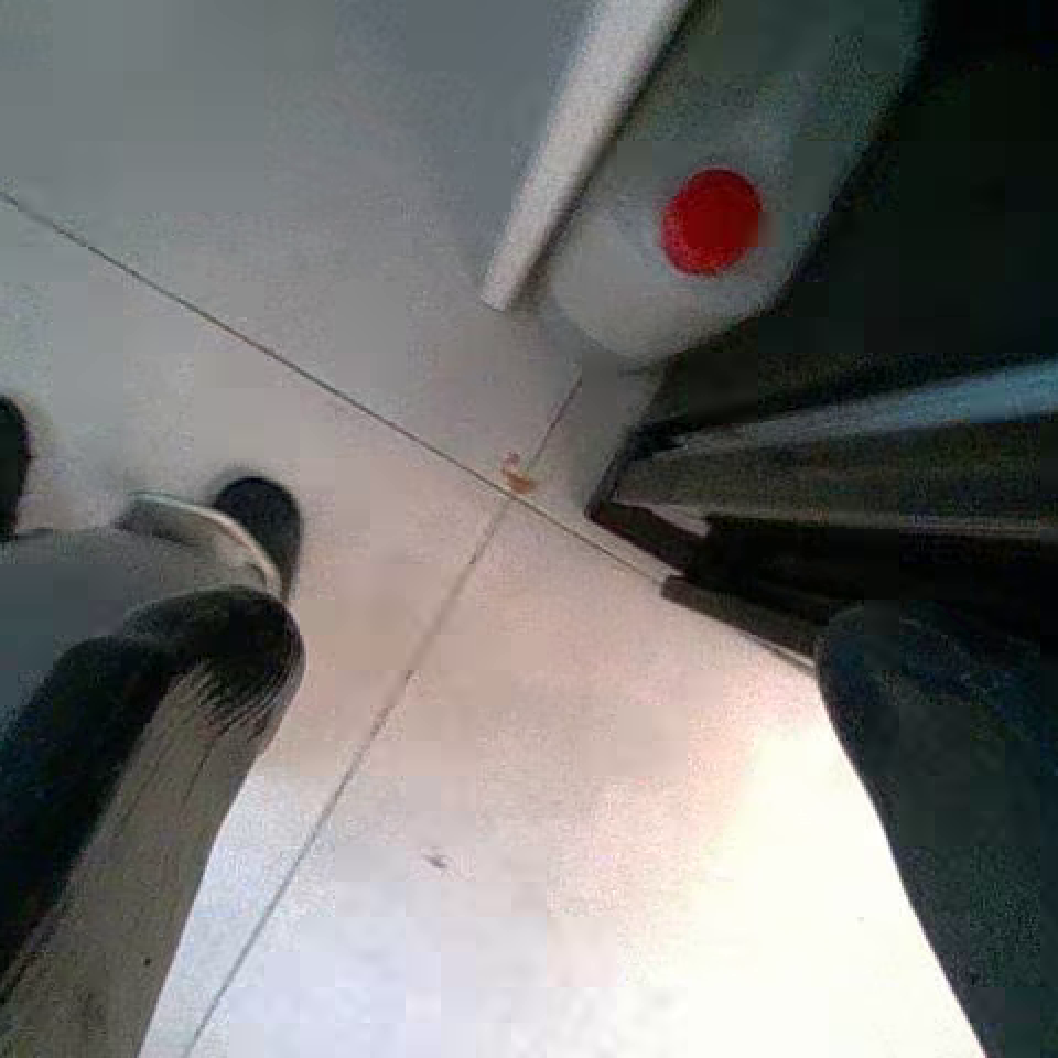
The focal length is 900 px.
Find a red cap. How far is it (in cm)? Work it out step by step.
Position in the image: (713, 214)
Edges: (711, 170), (711, 274)
Size in pixels = 274 − 170 = 104 px
Actual size ≈ 4.6 cm
Depth = focal length × actual size / size in pixels = 900 × 4.6 / 104 = 39.8 cm
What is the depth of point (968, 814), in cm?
7.6
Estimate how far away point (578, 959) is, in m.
0.672
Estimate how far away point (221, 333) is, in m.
0.612
